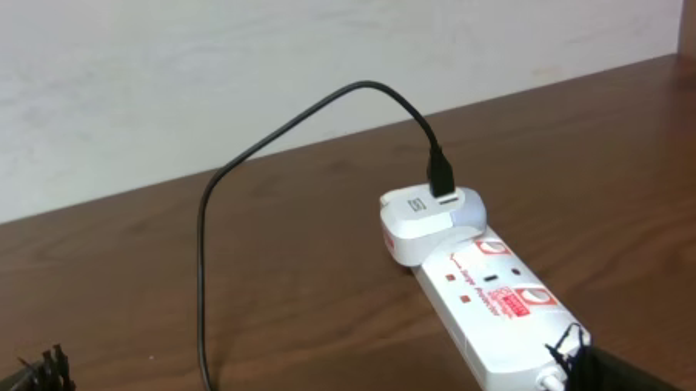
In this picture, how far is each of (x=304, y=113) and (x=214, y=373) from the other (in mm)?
358

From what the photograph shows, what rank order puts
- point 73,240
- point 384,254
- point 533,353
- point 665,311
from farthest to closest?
point 73,240
point 384,254
point 665,311
point 533,353

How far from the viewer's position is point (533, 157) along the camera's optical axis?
511 mm

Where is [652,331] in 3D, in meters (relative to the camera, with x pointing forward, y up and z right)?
(0.306, -0.081, 0.179)

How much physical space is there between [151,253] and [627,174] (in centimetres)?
44.1

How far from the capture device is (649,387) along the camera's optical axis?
7.6cm

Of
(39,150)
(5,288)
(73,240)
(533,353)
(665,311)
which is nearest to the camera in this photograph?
(533,353)

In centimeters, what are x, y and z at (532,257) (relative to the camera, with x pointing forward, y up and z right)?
(38.1, -4.7, 13.5)

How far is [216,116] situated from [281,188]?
131 millimetres

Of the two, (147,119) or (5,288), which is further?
(147,119)

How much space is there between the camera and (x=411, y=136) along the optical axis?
1.969ft

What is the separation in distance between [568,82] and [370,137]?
27.1 centimetres

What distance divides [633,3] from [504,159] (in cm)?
30.5

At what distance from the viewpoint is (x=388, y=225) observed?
0.35 m

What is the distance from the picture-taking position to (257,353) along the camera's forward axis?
1.097 feet

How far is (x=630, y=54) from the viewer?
681 mm

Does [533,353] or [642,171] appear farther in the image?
[642,171]

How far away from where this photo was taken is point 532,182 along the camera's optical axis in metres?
0.47

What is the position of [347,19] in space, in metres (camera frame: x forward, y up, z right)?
(0.576, 0.199, -0.002)

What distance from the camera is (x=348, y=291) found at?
0.38 meters

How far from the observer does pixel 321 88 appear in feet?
1.99

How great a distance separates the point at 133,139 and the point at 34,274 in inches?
7.56

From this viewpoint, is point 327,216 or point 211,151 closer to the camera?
point 327,216
